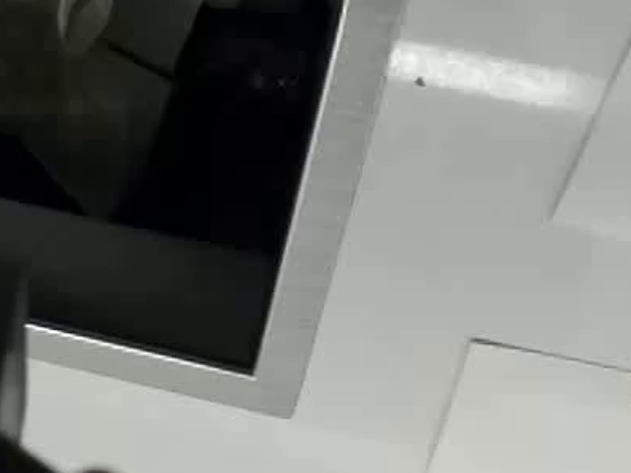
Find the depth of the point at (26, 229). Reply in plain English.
The point at (26, 229) has a depth from the camera of 47.8 centimetres.

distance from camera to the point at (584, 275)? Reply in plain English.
From where the picture was taken, the point at (584, 275) is about 40.0 centimetres away.

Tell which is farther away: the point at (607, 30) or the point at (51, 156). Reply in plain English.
Comparing the point at (607, 30) with the point at (51, 156), the object at greater depth is the point at (51, 156).

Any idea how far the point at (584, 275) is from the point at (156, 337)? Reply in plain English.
The real-world distance between the point at (584, 275) and the point at (156, 337) is approximately 15.3 centimetres.

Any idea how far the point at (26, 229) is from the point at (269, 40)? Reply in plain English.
Measured in 3D, the distance from the point at (26, 229) to the point at (269, 40) is 25.6 centimetres.

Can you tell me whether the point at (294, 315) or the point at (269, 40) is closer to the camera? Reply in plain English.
Of the point at (294, 315) and the point at (269, 40), the one in front from the camera's view is the point at (294, 315).

